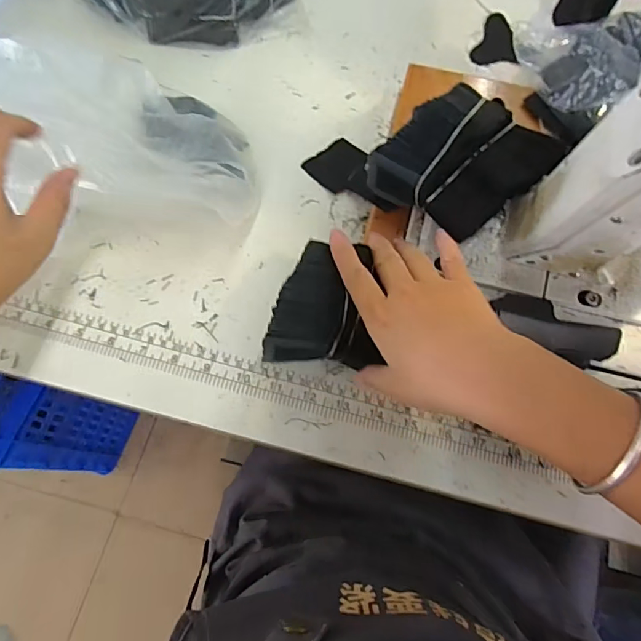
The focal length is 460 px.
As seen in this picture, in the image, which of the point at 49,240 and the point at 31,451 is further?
the point at 31,451

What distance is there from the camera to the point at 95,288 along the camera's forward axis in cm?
37.3

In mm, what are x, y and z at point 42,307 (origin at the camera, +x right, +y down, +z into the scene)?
(-215, -10, 368)

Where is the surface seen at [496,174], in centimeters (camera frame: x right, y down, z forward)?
(12.9, -10.7, 33.6)

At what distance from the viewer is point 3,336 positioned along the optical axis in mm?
358

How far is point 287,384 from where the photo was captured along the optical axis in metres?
0.346

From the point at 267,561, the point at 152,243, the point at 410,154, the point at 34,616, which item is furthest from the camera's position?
the point at 34,616

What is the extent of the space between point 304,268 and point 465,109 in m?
0.162

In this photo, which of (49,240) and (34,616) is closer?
(49,240)

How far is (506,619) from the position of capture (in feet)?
1.316

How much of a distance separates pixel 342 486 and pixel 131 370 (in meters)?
0.237

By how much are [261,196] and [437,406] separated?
0.789ft

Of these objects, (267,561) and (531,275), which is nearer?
(531,275)

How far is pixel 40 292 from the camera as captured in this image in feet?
1.220

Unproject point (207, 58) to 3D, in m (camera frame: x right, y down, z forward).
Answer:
(-0.105, -0.246, 0.443)

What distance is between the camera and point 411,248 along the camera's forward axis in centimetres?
32.7

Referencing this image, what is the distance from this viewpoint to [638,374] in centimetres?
34.0

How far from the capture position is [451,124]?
32.7 centimetres

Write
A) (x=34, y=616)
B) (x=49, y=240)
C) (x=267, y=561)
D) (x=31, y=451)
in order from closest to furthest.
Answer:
(x=49, y=240)
(x=267, y=561)
(x=31, y=451)
(x=34, y=616)

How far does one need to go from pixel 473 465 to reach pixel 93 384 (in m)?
0.281

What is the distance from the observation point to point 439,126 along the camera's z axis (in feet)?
1.077

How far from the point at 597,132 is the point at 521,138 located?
83 mm

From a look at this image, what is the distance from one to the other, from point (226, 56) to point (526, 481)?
449 millimetres
